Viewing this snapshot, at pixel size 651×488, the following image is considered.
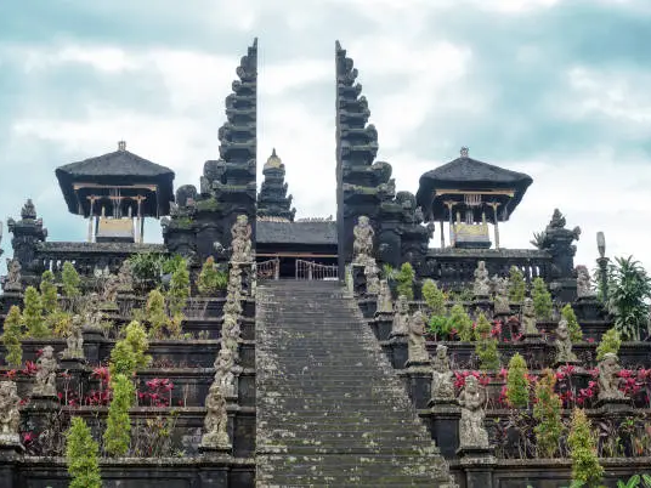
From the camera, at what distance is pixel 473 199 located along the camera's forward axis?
38279 millimetres

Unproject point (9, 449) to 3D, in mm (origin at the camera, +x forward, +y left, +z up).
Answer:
(13970, 4895, -3185)

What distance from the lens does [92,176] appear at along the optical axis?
122 feet

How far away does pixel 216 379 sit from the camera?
52.5 ft

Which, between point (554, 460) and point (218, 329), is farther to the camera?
point (218, 329)

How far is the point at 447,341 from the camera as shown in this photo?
68.5ft

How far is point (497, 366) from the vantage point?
19598 mm

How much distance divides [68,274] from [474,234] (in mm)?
18202

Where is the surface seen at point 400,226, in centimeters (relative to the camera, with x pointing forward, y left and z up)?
(3128, -258, 61)

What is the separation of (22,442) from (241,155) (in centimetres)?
1835

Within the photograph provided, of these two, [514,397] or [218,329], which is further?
[218,329]

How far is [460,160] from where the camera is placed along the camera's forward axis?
1541 inches

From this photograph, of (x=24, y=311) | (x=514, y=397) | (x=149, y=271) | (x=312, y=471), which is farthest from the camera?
(x=149, y=271)

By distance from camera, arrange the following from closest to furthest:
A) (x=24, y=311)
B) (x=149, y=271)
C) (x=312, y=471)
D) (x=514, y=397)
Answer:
(x=312, y=471) → (x=514, y=397) → (x=24, y=311) → (x=149, y=271)

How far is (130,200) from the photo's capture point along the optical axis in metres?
39.0

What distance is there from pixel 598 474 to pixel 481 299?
10553mm

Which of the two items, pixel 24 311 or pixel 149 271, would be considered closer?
pixel 24 311

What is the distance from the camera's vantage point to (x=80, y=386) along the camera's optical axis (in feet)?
56.7

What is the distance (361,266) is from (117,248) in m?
9.37

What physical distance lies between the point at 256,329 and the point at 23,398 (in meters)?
5.43

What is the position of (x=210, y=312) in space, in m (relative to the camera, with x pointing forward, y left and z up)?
(25.08, 3.18, -1.90)

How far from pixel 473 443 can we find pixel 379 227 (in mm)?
16996

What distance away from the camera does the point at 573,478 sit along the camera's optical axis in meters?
14.0
